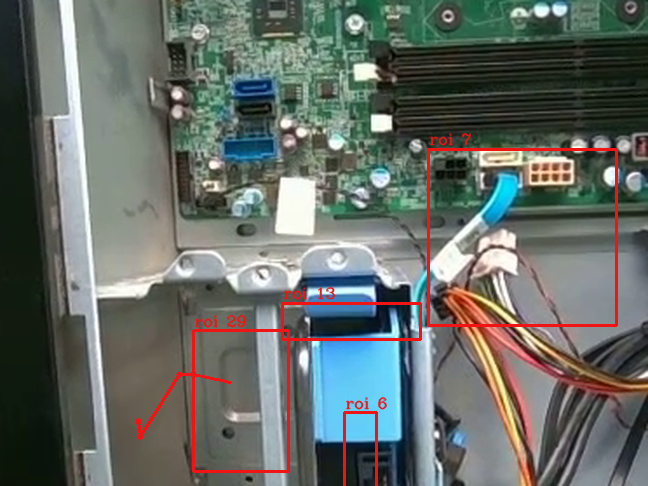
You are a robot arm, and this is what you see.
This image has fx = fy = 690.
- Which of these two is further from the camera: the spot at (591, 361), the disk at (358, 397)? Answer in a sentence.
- Comparing the spot at (591, 361) with the disk at (358, 397), the object at greater depth is the spot at (591, 361).
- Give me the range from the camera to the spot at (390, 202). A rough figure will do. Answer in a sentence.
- The camera is separated from the spot at (390, 202) by 12 inches.
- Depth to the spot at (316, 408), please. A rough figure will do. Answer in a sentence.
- In camera coordinates, the spot at (316, 408) has a depth of 7 inches.
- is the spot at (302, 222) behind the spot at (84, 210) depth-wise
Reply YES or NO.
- YES.
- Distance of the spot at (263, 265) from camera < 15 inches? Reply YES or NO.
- YES.
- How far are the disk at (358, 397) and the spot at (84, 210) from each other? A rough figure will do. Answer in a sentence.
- Measured in 3D, the distance from the disk at (358, 397) to the spot at (84, 210) is 3 inches.
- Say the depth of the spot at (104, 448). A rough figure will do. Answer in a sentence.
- The spot at (104, 448) is at a depth of 6 inches.
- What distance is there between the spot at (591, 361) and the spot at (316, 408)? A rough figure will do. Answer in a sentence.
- The distance separating the spot at (591, 361) and the spot at (316, 408) is roughly 6 inches.
